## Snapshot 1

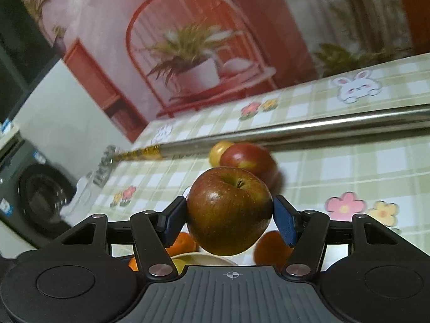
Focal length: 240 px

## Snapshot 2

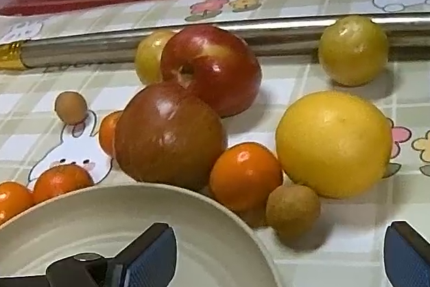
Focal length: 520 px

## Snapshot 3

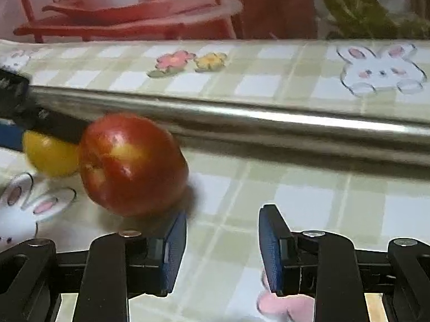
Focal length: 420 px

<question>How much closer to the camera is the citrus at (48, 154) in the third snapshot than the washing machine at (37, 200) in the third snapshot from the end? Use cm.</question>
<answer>90.4 centimeters.</answer>
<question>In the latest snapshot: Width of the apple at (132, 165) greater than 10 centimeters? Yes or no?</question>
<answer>No.</answer>
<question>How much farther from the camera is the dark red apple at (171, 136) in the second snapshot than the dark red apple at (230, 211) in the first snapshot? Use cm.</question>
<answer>16.0 centimeters.</answer>
